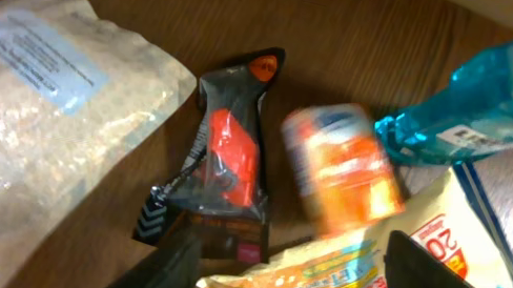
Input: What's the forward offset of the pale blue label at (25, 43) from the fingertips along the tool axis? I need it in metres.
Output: about 0.128 metres
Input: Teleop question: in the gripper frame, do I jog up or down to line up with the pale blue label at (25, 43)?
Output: up
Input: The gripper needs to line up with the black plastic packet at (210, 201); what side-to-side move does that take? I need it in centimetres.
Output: 4.7 centimetres to the left
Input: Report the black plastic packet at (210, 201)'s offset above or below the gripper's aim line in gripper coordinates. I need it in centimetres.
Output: 5.4 centimetres down
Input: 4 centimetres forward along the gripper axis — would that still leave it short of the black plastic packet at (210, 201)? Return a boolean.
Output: true
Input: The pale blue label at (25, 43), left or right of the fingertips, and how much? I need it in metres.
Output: 0.157 metres to the left
